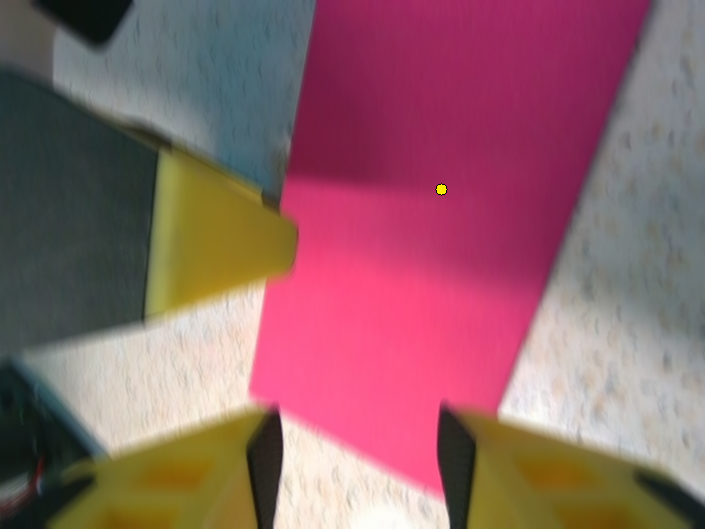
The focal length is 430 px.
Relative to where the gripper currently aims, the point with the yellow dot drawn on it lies 0.03 meters to the right and 0.03 meters up.
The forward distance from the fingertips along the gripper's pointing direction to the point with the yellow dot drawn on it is 0.08 meters.
